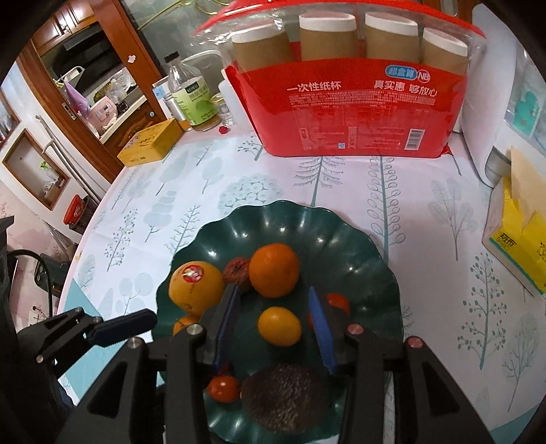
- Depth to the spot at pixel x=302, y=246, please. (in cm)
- Maybe 20.5 cm.
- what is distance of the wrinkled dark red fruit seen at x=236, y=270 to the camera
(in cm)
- Approximately 18.7 cm.
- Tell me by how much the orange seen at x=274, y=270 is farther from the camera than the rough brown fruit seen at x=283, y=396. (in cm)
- About 6.2 cm further away.
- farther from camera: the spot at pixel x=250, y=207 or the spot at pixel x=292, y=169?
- The spot at pixel x=292, y=169 is deeper.
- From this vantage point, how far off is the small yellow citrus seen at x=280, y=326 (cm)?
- It's about 15.0 cm away.
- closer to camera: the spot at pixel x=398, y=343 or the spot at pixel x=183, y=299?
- The spot at pixel x=398, y=343 is closest.
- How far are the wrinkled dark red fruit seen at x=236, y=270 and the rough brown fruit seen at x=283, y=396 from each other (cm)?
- Estimated: 11.6 cm.
